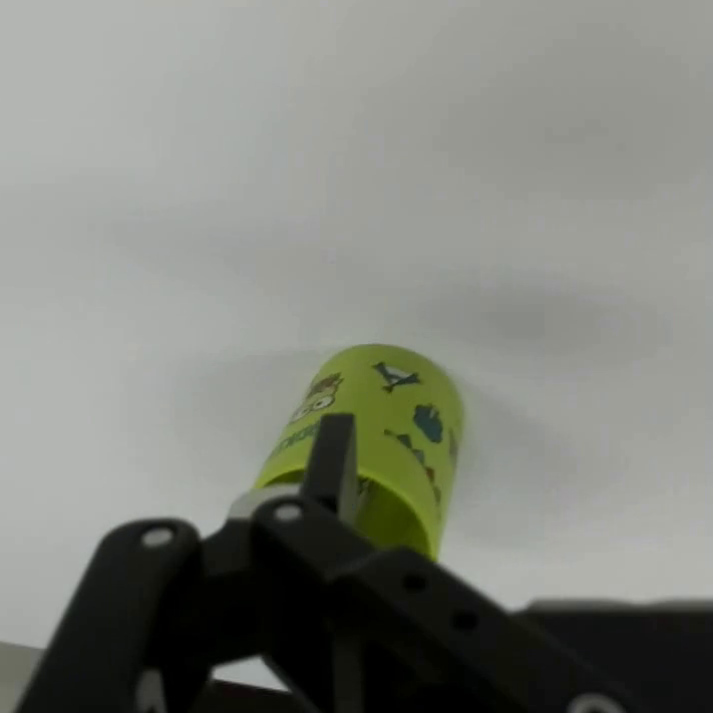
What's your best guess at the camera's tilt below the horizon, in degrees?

54°

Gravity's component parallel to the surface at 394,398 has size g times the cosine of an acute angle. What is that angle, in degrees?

1°

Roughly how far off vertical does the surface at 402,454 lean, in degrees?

0°

